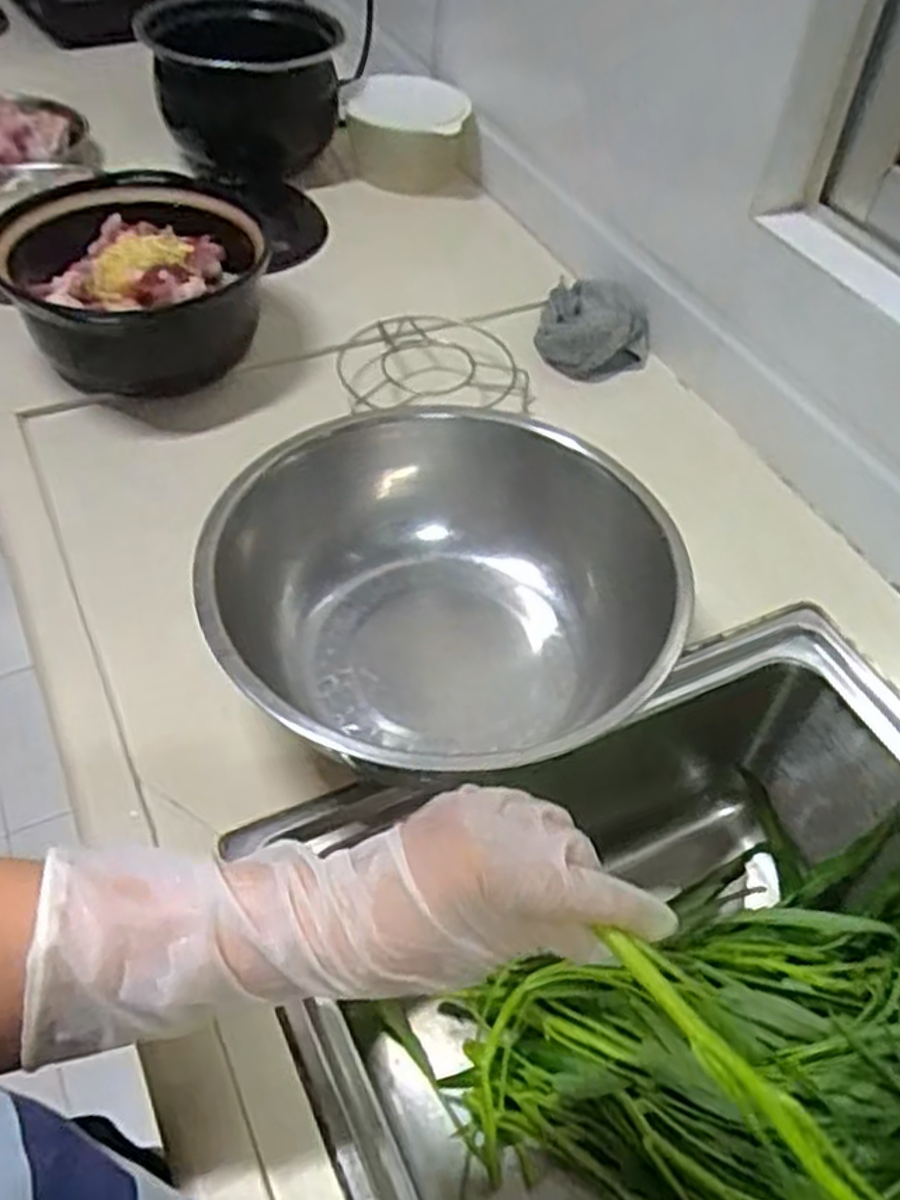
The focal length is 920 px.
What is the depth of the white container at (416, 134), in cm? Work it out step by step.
Opposite edges: (344, 120), (473, 120)
Actual size: about 14.3 cm
Size in the image = 473 - 344 = 129 px
Depth = focal length * actual size / size in the image = 920 * 14.3 / 129 = 102.0 cm
